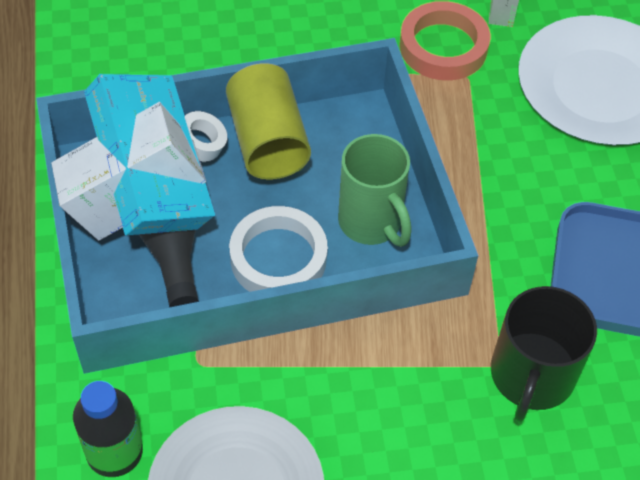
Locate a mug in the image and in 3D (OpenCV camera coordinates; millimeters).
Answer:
[371,204], at (52, -36, 1178)

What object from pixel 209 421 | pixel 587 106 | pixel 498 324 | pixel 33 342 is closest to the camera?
pixel 209 421

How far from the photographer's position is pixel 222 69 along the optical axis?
127.6 centimetres

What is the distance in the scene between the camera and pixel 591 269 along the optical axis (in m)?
1.230

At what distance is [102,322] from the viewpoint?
1.097 m

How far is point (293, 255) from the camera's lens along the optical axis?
1.230 m

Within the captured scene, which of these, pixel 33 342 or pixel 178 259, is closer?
pixel 178 259

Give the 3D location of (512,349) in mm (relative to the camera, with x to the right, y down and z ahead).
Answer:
(179, 102, 1081)

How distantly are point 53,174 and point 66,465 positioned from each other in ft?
0.974

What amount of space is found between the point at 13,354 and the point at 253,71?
45.69 inches

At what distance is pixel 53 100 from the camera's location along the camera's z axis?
4.087 feet

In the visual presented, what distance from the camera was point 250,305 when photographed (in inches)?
44.08

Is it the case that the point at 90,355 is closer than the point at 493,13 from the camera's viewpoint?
Yes

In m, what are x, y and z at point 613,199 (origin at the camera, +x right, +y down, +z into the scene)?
(0.324, -0.045, 1.285)

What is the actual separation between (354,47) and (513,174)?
0.746 ft

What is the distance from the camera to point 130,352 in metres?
1.137

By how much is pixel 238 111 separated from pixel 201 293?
197mm

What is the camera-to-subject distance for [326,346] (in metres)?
1.173
